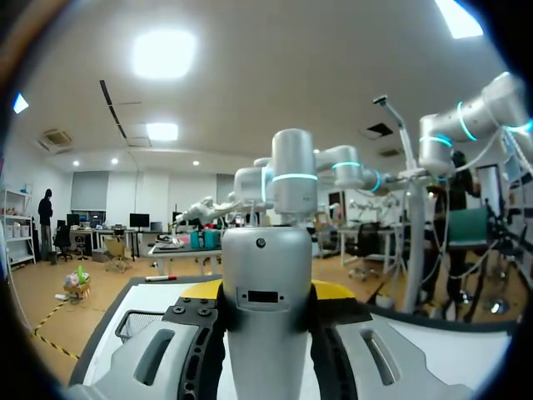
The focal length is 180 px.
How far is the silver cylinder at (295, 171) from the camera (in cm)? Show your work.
Actual size: about 8.7 cm
Opposite edges: (274, 171), (315, 171)
Size in pixels = 315 - 274 = 41 px
Distance from the camera = focal length * actual size / size in pixels = 180 * 8.7 / 41 = 38.2 cm
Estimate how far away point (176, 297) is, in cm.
43.9
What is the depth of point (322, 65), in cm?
142.7
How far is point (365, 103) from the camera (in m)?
1.998
